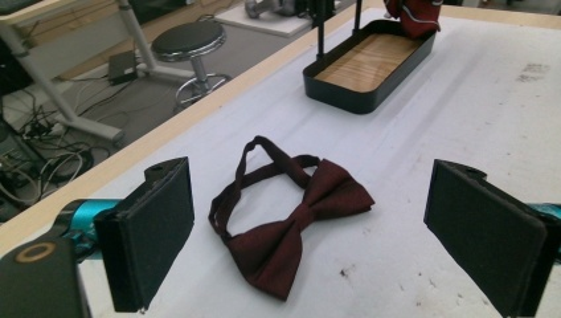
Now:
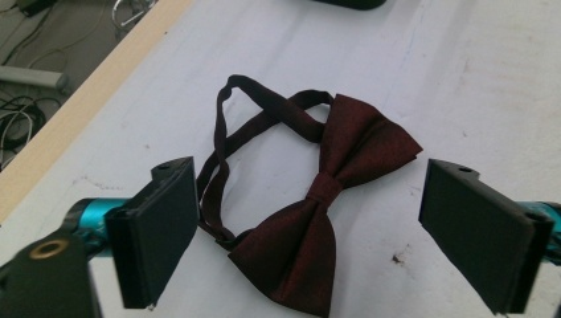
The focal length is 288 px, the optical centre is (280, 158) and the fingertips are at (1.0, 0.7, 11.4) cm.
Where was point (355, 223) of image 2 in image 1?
[319, 244]
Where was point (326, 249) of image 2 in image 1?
[294, 252]
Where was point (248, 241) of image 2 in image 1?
[241, 238]
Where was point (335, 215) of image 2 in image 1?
[307, 237]
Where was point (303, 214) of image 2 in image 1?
[283, 226]
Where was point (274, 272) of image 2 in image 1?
[254, 263]
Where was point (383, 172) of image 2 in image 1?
[344, 213]
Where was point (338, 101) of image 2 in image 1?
[323, 163]
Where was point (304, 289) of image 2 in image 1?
[273, 277]
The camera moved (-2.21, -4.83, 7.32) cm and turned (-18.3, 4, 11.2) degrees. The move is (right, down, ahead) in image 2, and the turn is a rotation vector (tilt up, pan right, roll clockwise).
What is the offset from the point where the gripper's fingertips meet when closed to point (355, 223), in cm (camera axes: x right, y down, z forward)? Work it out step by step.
Same point in image 1: (319, 244)
Lens distortion: small
With the camera's turn undone = (319, 244) rotated by (18.3, -4, -11.2) degrees = (304, 143)
Parallax in y = 143 - 223 = -80 px
Pixels from centre = 143 - 158 = -15 px
Depth = (focal length · move down - pixels from centre · move ahead) / parallax = (288 · (-4.83) - (-15) · 7.32) / (-80) = (-1391.04 - (-109.8)) / (-80) = -1281.24 / (-80) = 16.0 cm
Right of the camera = (x - centre x) · depth / focal length = (355 - 280) · 16.0 / 288 = 4.2 cm
Down from the camera = (y - centre y) · depth / focal length = (223 - 158) · 16.0 / 288 = 3.6 cm
From the fingertips = (right, down, depth) - fingertips = (4.2, 3.6, 16.0) - (1.0, 0.7, 11.4) = (3.2, 2.9, 4.6) cm
If I closed now, would that point be between the fingertips? no
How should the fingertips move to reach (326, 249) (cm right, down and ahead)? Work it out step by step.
Same point in image 1: (294, 252)
Lens distortion: small
With the camera's turn undone = (294, 252) rotated by (18.3, -4, -11.2) degrees = (282, 155)
Parallax in y = 155 - 249 = -94 px
Pixels from centre = 155 - 158 = -3 px
Depth = (focal length · move down - pixels from centre · move ahead) / parallax = (288 · (-4.83) - (-3) · 7.32) / (-94) = (-1391.04 - (-21.96)) / (-94) = -1369.08 / (-94) = 14.6 cm
Right of the camera = (x - centre x) · depth / focal length = (326 - 280) · 14.6 / 288 = 2.3 cm
Down from the camera = (y - centre y) · depth / focal length = (249 - 158) · 14.6 / 288 = 4.6 cm
From the fingertips = (right, down, depth) - fingertips = (2.3, 4.6, 14.6) - (1.0, 0.7, 11.4) = (1.3, 3.9, 3.2) cm
If I closed now, would that point be between the fingertips? no
